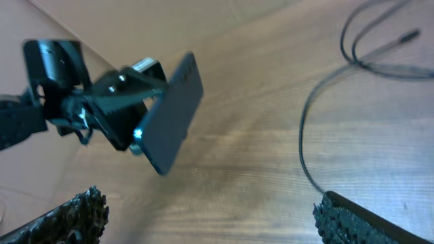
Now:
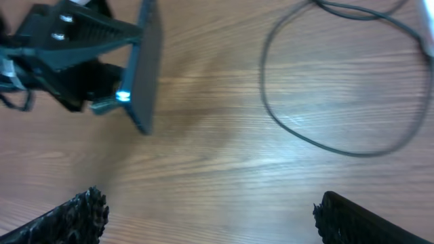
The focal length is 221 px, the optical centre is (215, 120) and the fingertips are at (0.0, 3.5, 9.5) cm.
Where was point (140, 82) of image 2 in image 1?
[157, 124]
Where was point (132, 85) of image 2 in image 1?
[147, 125]
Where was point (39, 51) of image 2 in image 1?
[95, 97]
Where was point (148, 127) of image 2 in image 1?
[166, 165]
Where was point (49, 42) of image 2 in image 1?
[104, 92]
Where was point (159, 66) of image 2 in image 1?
[192, 118]
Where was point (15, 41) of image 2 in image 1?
[86, 92]
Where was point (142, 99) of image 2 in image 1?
[159, 139]
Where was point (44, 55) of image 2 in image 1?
[98, 101]
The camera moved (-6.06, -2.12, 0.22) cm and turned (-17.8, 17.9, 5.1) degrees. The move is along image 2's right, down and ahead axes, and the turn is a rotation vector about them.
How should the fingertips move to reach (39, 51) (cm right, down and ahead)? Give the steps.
Match in image 1: (95, 97)
Lens distortion: small
With the camera's turn undone = (95, 97) rotated by (17.8, -17.9, -5.1) degrees = (-43, 23)
Shift in x = -43 − 39 = -82 px
Pixels from centre = -43 − 215 = -258 px
Depth = (focal length × move right − pixels from centre × move ahead) ÷ shift = (221 × (-6.06) − (-258) × 0.22) ÷ (-82) = (-1339.26 − (-56.76)) ÷ (-82) = -1282.5 ÷ (-82) = 15.6 cm
Right of the camera ≈ -12.6 cm
Down from the camera ≈ -5.0 cm
From the fingertips = (right, down, depth) − fingertips = (-12.6, -5.0, 15.6) − (0.0, 3.5, 9.5) = (-12.6, -8.5, 6.1) cm
If I closed now, would that point be between the fingertips? no
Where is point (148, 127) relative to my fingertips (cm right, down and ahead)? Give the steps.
Match in image 1: (166, 165)
Lens distortion: small
With the camera's turn undone = (166, 165) rotated by (17.8, -17.9, -5.1) degrees = (88, 104)
Shift in x = 88 − 148 = -60 px
Pixels from centre = 88 − 215 = -127 px
Depth = (focal length × move right − pixels from centre × move ahead) ÷ shift = (221 × (-6.06) − (-127) × 0.22) ÷ (-60) = (-1339.26 − (-27.94)) ÷ (-60) = -1311.32 ÷ (-60) = 21.9 cm
Right of the camera = (x − centre x) × depth ÷ focal length = (148 − 215) × 21.9 ÷ 221 = -6.6 cm
Down from the camera = (y − centre y) × depth ÷ focal length = (127 − 120) × 21.9 ÷ 221 = 0.7 cm
From the fingertips = (right, down, depth) − fingertips = (-6.6, 0.7, 21.9) − (0.0, 3.5, 9.5) = (-6.6, -2.8, 12.4) cm
If I closed now, would that point be between the fingertips? no
